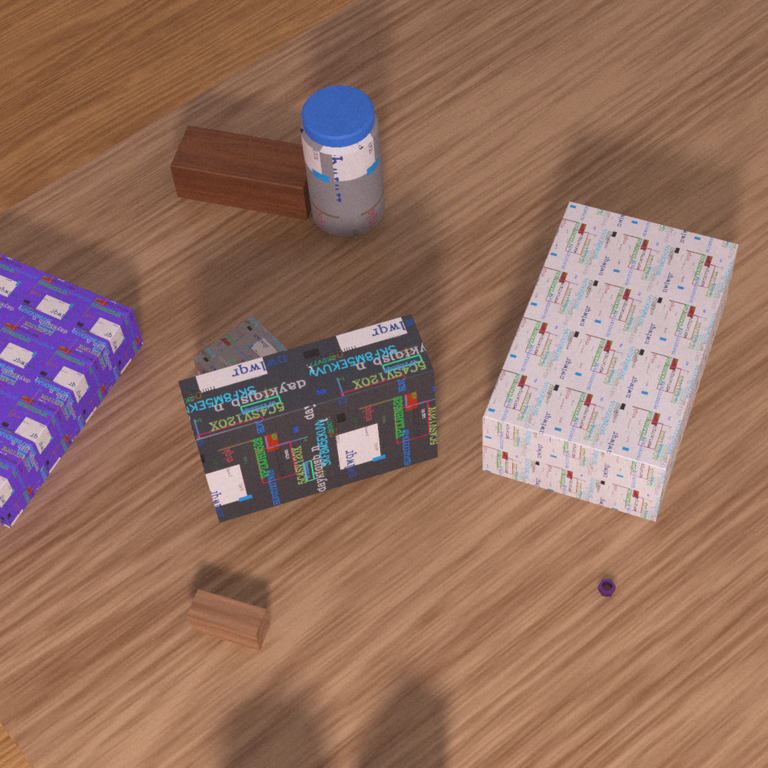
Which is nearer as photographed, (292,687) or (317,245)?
(292,687)

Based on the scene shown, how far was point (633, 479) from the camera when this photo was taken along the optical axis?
52.08 inches

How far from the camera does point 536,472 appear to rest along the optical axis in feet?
4.504

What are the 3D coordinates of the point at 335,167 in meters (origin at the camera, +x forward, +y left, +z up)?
(1.463, 0.045, 0.201)

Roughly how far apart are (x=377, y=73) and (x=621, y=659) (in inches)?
27.64

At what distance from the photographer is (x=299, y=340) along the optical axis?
58.72 inches

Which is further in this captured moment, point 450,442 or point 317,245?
point 317,245

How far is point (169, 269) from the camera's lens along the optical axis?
1546mm

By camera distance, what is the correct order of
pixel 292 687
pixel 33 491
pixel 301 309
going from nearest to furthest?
pixel 292 687 → pixel 33 491 → pixel 301 309

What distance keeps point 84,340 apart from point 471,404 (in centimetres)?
35.6

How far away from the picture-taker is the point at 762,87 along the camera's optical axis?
5.373 feet

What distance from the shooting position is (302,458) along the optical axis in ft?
4.410

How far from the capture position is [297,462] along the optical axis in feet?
4.417

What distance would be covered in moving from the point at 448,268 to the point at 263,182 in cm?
20.0

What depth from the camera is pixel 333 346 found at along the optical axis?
1.313 metres

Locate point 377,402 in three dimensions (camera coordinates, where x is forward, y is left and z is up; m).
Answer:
(1.309, 0.005, -0.016)

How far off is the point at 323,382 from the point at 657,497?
0.299m
